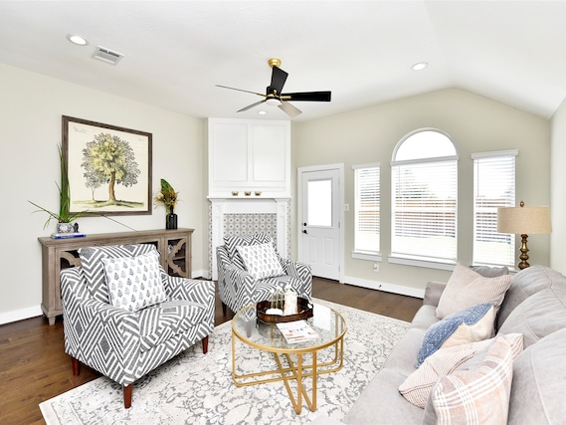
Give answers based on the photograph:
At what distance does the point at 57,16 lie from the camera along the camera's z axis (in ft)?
7.60

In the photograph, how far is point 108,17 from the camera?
2.32 metres

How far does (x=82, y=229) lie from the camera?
3.78 meters

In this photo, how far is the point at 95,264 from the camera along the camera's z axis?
2.24 metres

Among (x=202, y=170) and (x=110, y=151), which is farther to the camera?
(x=202, y=170)

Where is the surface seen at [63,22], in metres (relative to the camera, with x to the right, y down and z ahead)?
(-1.83, -1.58, 2.39)

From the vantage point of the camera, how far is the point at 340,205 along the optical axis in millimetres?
4919

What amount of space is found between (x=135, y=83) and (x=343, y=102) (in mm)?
2847

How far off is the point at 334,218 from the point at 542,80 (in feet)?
10.1

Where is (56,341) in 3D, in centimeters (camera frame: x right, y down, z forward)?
(-218, 125, 276)

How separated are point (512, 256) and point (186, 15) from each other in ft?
14.0

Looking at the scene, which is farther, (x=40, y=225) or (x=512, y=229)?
(x=40, y=225)

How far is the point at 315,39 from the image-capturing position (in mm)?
2620

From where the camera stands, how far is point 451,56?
115 inches

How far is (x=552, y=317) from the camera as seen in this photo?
3.88 ft

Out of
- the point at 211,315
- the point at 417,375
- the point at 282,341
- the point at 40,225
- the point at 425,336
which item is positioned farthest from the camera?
the point at 40,225

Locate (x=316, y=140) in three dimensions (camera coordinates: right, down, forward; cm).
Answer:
(61, -129, 521)

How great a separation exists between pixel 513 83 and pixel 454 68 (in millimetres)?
618

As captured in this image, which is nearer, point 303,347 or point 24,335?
point 303,347

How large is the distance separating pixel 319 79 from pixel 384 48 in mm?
864

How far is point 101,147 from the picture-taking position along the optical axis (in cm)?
391

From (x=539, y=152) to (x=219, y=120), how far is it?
14.7ft

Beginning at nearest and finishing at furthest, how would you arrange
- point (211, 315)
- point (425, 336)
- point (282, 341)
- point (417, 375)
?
point (417, 375) < point (425, 336) < point (282, 341) < point (211, 315)
